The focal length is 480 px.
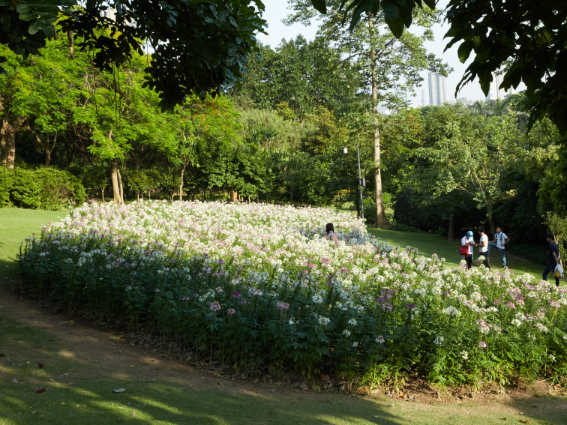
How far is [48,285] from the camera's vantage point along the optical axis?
9361 millimetres

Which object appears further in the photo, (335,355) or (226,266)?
(226,266)

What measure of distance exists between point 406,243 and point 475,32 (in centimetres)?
2138

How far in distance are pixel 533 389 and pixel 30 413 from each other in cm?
582

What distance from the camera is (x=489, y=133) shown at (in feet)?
91.6

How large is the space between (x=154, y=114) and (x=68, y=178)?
6.71 m

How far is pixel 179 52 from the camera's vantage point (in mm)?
6419

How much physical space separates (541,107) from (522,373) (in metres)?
4.29

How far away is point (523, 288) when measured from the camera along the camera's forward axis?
8.24 meters

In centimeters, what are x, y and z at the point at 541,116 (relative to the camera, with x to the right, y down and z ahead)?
(185, -69, 332)

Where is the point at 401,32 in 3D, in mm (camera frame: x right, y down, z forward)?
(608, -926, 2412)

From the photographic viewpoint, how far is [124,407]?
470 cm

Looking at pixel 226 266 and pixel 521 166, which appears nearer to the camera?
pixel 226 266

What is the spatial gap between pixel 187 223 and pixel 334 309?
8.69 meters

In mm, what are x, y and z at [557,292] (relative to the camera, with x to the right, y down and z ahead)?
(4712, 1380, 8042)

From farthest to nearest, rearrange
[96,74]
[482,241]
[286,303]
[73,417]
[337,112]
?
1. [337,112]
2. [96,74]
3. [482,241]
4. [286,303]
5. [73,417]

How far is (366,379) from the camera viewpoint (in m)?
5.91

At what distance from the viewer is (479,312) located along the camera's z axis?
21.9ft

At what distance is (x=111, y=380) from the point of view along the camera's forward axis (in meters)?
5.58

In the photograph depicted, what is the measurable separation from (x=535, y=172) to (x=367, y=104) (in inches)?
599

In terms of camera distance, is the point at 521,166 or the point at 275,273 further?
the point at 521,166

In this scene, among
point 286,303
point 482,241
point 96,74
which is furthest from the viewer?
point 96,74

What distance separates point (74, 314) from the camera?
27.6 ft
